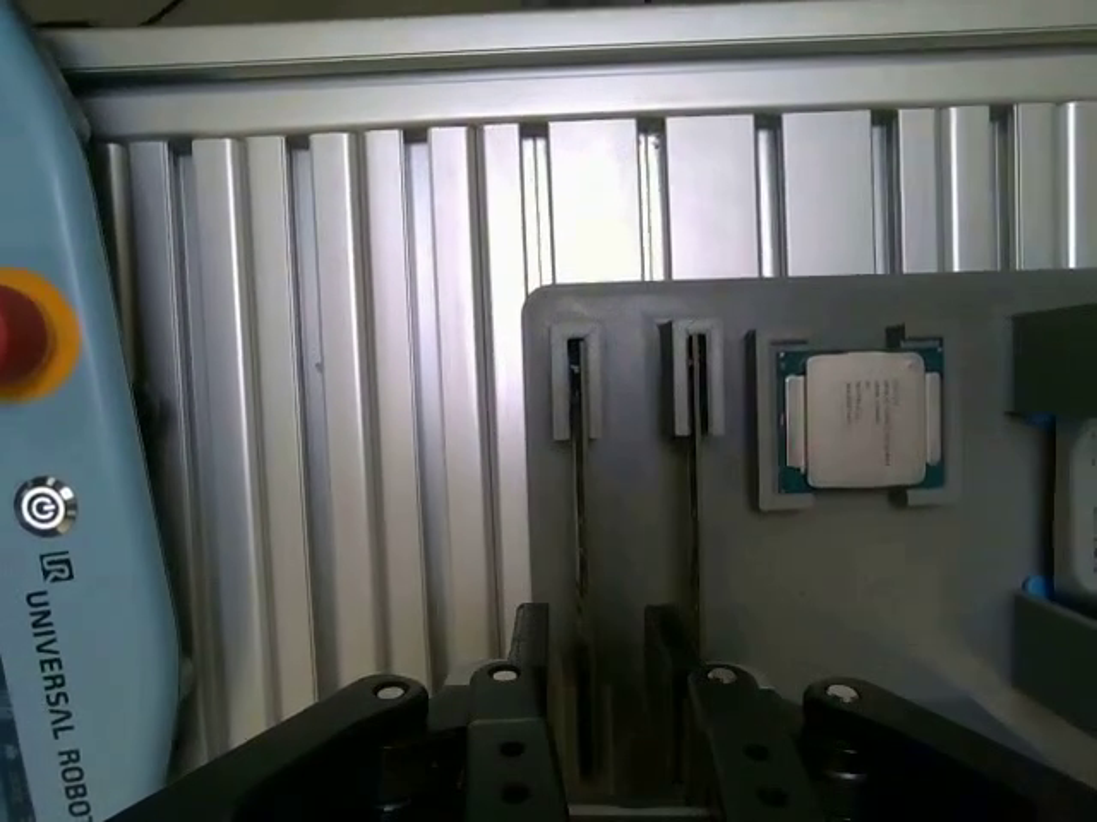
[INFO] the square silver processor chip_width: 1.5 inches.
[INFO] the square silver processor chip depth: 8.2 inches.
